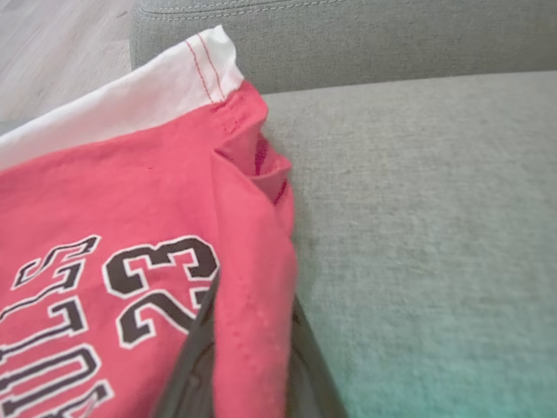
Pixel <362, 263> — depth? about 10.5 cm
is pixel <135, 300> nearer to camera compared to pixel <185, 162>
(Y/N) Y
Between pixel <513, 119> and pixel <511, 413>, what's closest to the camera? pixel <511, 413>
How far is pixel <185, 162> from pixel <548, 394>? about 11.5 cm
